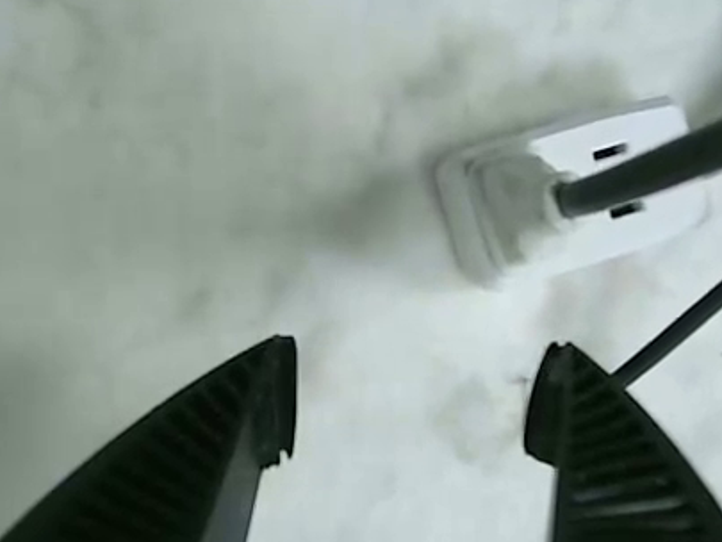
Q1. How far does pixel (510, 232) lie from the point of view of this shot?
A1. It's about 161 millimeters away.

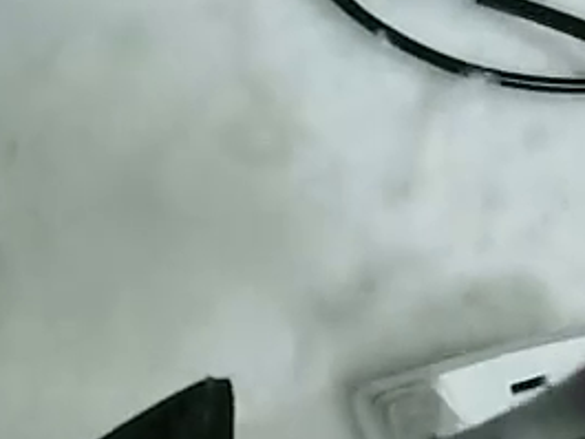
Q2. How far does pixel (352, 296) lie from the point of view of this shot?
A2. It's about 207 millimeters away.

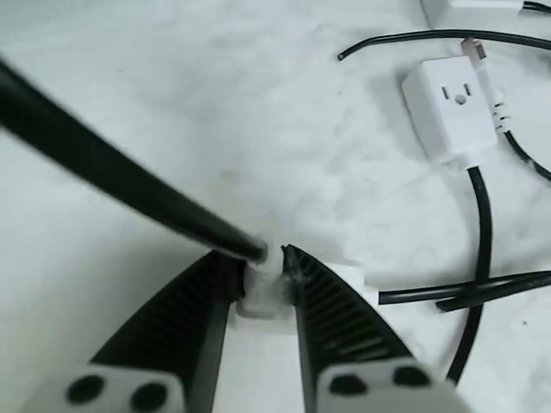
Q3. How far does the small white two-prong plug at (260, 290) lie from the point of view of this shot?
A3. It's about 125 millimeters away.

